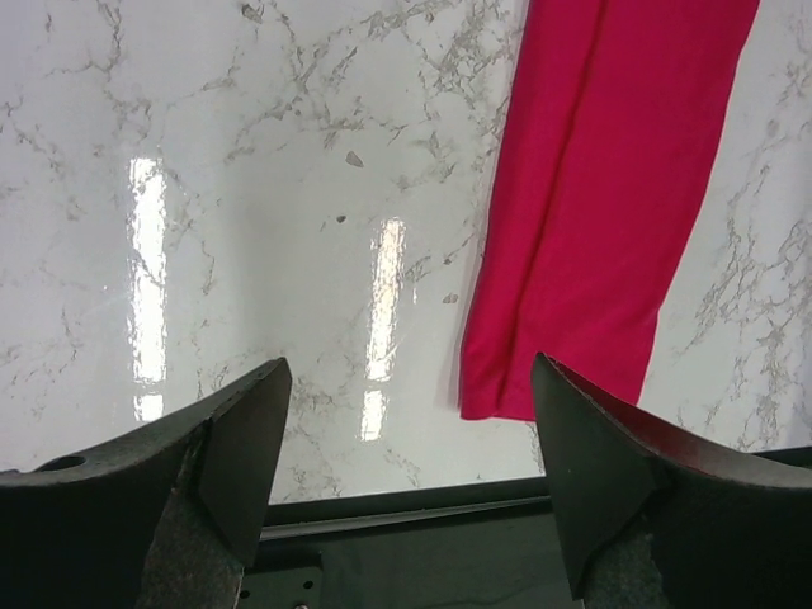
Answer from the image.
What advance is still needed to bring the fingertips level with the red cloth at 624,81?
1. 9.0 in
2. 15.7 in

1

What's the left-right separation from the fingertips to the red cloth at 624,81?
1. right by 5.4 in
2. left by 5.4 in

1

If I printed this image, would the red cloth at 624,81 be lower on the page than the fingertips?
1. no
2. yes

1

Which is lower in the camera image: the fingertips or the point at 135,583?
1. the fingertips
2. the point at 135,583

2

